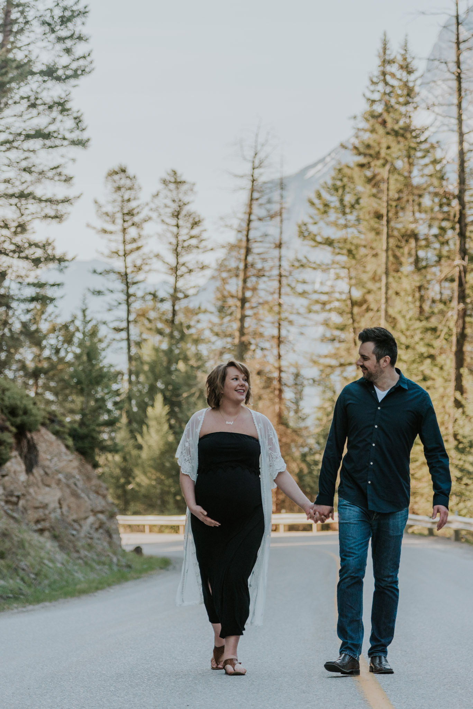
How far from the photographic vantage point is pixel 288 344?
4175 centimetres

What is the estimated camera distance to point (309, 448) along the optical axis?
141ft

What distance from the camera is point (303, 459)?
51219mm

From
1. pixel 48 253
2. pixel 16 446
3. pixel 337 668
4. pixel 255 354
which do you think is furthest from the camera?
pixel 255 354

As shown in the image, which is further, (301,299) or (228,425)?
(301,299)

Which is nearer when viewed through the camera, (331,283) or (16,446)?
(16,446)

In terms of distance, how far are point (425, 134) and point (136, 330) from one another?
25.4 m

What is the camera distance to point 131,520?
38.2 m

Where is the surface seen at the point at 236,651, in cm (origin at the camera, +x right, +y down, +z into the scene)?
(0, 213, 550)

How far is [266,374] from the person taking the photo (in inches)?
1591

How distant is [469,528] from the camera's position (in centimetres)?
1995

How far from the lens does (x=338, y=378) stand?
44.0 metres

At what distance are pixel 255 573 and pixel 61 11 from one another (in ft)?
69.7

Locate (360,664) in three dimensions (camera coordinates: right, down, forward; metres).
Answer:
(0.87, 2.17, 5.37)

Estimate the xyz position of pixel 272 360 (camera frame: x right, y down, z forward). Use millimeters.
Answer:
(1955, 326, 41188)

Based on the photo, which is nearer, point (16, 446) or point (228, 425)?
point (228, 425)

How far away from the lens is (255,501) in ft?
17.8

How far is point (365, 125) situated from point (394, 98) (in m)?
2.62

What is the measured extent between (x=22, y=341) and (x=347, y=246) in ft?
75.8

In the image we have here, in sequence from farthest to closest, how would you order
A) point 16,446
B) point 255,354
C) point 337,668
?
point 255,354, point 16,446, point 337,668

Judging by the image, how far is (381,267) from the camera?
120 feet

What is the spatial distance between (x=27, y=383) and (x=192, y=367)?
13.5 metres

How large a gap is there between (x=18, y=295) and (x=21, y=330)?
61.3 inches
